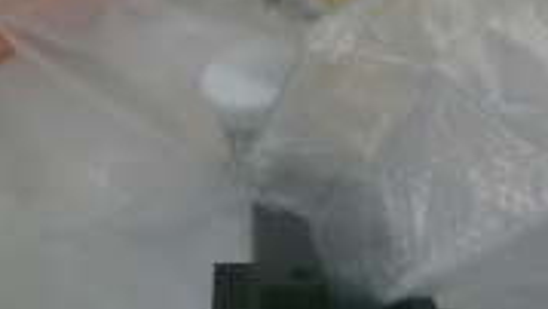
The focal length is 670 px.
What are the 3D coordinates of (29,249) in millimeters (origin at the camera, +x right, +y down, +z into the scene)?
(-105, 41, 280)

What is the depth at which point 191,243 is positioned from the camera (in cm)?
27.1

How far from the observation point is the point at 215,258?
0.263 metres

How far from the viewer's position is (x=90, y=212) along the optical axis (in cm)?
29.1

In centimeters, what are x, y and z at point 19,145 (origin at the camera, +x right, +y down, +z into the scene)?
(-12.8, -0.4, 33.0)

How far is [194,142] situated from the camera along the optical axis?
1.025ft

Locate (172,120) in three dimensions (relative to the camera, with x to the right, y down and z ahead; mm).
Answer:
(-49, -16, 322)

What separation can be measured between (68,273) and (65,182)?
0.054 metres

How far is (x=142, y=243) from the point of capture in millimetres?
275

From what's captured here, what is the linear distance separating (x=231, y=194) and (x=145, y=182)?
42mm

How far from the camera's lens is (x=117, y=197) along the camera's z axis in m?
0.296

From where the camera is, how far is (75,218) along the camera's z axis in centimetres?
28.9

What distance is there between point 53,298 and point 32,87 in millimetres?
146

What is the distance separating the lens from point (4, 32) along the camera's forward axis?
367 millimetres

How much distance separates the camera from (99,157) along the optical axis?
316 millimetres
